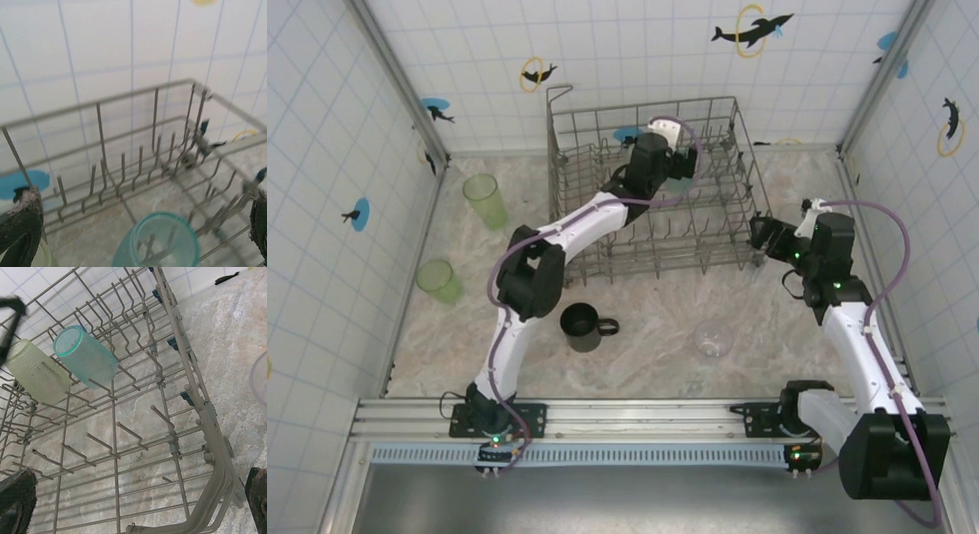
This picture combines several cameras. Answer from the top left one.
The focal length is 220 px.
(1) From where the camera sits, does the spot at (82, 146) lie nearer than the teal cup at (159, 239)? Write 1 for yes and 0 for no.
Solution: 0
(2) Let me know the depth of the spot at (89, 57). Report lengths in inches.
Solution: The camera is 10.8 in from the spot at (89, 57).
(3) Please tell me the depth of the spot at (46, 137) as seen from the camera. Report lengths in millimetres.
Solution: The camera is 318 mm from the spot at (46, 137).
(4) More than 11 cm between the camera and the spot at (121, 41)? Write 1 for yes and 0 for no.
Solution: 1
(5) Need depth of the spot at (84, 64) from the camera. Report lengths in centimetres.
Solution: Looks like 27.8 cm.
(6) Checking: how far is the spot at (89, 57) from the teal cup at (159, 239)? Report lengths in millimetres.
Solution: It comes to 220 mm.
